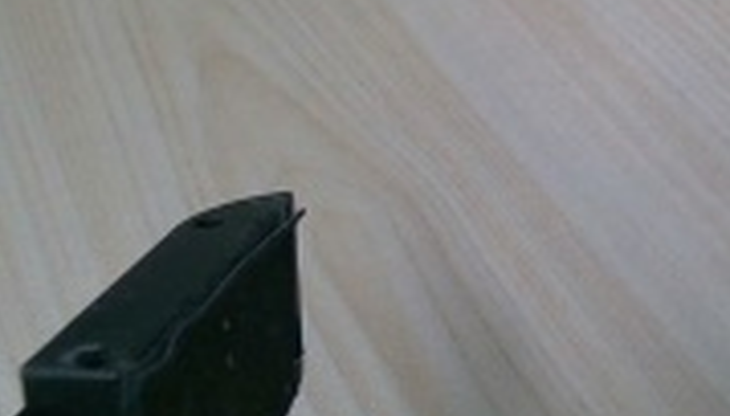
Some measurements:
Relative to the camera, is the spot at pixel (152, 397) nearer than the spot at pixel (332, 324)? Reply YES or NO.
YES
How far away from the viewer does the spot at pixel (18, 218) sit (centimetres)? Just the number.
18.7
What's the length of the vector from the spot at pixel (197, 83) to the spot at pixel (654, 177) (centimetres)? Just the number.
9.7
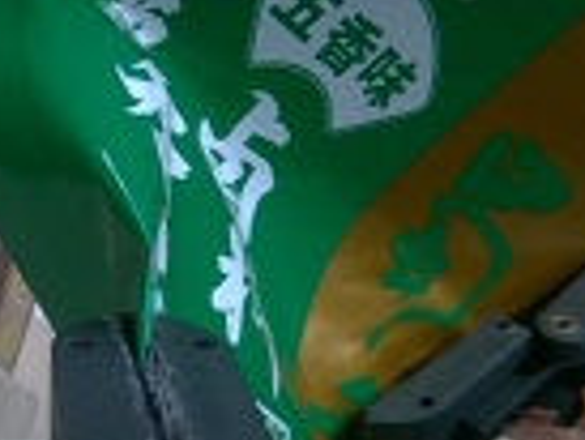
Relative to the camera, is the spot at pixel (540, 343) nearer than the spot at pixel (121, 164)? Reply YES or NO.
NO
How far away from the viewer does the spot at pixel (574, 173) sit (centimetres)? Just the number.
17.5
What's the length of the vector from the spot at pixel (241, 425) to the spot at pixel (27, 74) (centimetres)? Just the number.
6.0
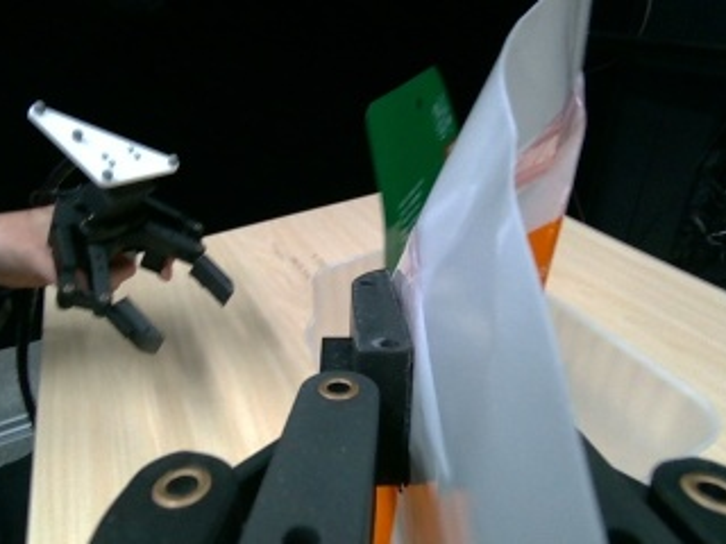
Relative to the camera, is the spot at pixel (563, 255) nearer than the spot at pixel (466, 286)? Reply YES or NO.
NO
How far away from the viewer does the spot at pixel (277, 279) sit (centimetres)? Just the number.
52.9
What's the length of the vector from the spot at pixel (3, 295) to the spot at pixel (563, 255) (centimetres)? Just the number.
55.4
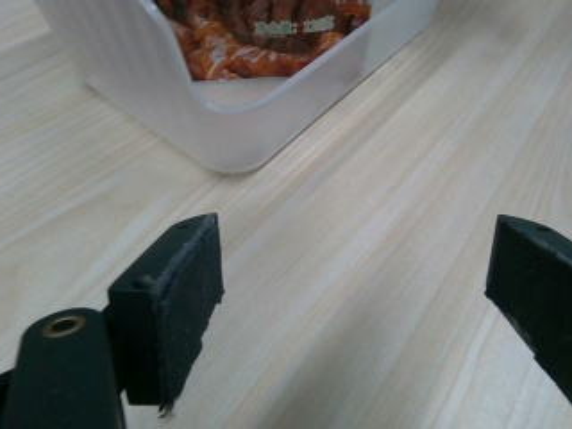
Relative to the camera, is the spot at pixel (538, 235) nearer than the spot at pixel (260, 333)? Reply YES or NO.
YES
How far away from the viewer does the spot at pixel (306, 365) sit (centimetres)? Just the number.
15.0
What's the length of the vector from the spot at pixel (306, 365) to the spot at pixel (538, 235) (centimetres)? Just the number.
10.3
